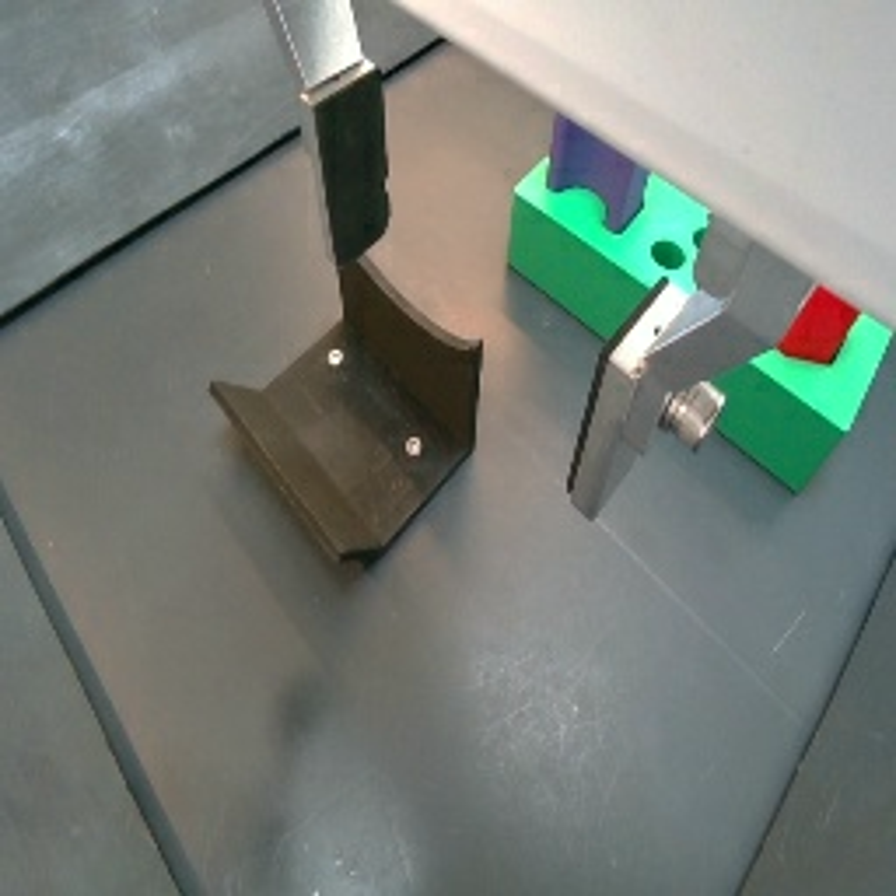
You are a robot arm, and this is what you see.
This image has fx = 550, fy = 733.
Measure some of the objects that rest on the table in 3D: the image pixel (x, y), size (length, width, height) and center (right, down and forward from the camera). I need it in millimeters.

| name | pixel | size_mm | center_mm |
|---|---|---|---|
| black plastic bracket | [365, 425] | [119, 107, 61] | [-61, -19, 322] |

